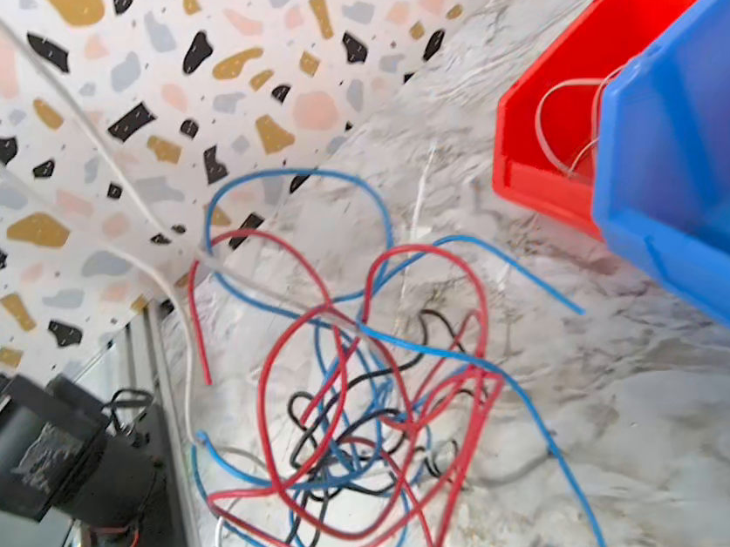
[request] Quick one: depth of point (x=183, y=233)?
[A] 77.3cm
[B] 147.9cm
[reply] [A] 77.3cm
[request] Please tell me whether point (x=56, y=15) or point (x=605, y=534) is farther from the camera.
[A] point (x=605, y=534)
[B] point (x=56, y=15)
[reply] [B] point (x=56, y=15)
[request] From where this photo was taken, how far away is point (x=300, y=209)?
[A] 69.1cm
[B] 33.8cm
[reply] [A] 69.1cm
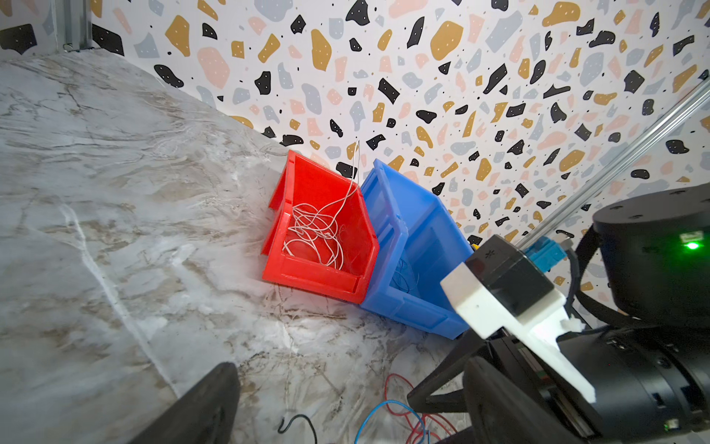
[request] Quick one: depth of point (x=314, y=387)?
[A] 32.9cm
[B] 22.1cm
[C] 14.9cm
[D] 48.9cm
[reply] [B] 22.1cm
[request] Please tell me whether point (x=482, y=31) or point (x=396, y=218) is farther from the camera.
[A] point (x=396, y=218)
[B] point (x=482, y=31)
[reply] [B] point (x=482, y=31)
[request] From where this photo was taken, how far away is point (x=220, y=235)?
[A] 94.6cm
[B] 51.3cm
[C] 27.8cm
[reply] [C] 27.8cm
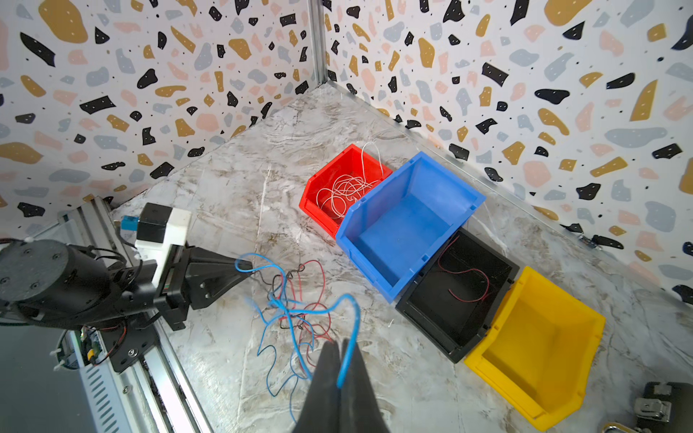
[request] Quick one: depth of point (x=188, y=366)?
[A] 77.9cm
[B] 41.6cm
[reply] [B] 41.6cm
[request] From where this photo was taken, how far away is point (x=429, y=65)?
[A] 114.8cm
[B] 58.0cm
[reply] [B] 58.0cm
